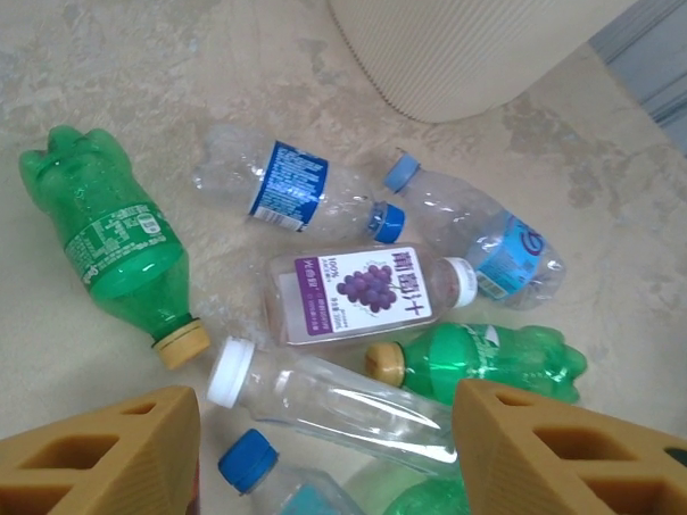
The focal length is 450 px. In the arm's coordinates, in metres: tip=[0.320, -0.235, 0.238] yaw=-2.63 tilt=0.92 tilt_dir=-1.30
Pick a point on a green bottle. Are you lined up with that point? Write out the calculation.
Green bottle: at (113, 243)
Spot straight below the gripper: (218, 425)
Gap right in the picture: about -0.073 m
Gap up in the picture: about 0.090 m
Picture right, in the arm's axes = (cos(yaw), sin(yaw)) = (cos(-2.63), sin(-2.63)) = (-0.872, -0.490)
Picture up, in the arm's axes = (-sin(yaw), cos(yaw)) = (0.490, -0.872)
Move = gap right * picture right + gap up * picture up = -0.073 * (-0.872, -0.490) + 0.090 * (0.490, -0.872) = (0.108, -0.043) m
Target = tip + move = (0.320, -0.235) + (0.108, -0.043) = (0.428, -0.278) m
Distance to move = sqrt(0.108^2 + (-0.043)^2) = 0.116 m
Lined up (within 0.02 m)? 0.116 >= 0.02, so no
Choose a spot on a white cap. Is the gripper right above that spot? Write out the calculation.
White cap: at (231, 372)
Spot straight below the gripper: (218, 425)
Gap right in the picture: about -0.001 m
Gap up in the picture: about 0.027 m
Picture right, in the arm's axes = (cos(yaw), sin(yaw)) = (cos(-2.63), sin(-2.63)) = (-0.872, -0.490)
Picture up, in the arm's axes = (-sin(yaw), cos(yaw)) = (0.490, -0.872)
Move = gap right * picture right + gap up * picture up = -0.001 * (-0.872, -0.490) + 0.027 * (0.490, -0.872) = (0.014, -0.023) m
Target = tip + move = (0.320, -0.235) + (0.014, -0.023) = (0.334, -0.258) m
Distance to move = sqrt(0.014^2 + (-0.023)^2) = 0.027 m
Lined up (within 0.02 m)? 0.027 >= 0.02, so no
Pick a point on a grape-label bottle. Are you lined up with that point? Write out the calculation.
Grape-label bottle: at (363, 297)
Spot straight below the gripper: (218, 425)
Gap right in the picture: about 0.085 m
Gap up in the picture: about 0.082 m
Picture right, in the arm's axes = (cos(yaw), sin(yaw)) = (cos(-2.63), sin(-2.63)) = (-0.872, -0.490)
Picture up, in the arm's axes = (-sin(yaw), cos(yaw)) = (0.490, -0.872)
Move = gap right * picture right + gap up * picture up = 0.085 * (-0.872, -0.490) + 0.082 * (0.490, -0.872) = (-0.034, -0.113) m
Target = tip + move = (0.320, -0.235) + (-0.034, -0.113) = (0.286, -0.348) m
Distance to move = sqrt((-0.034)^2 + (-0.113)^2) = 0.118 m
Lined up (within 0.02 m)? 0.118 >= 0.02, so no
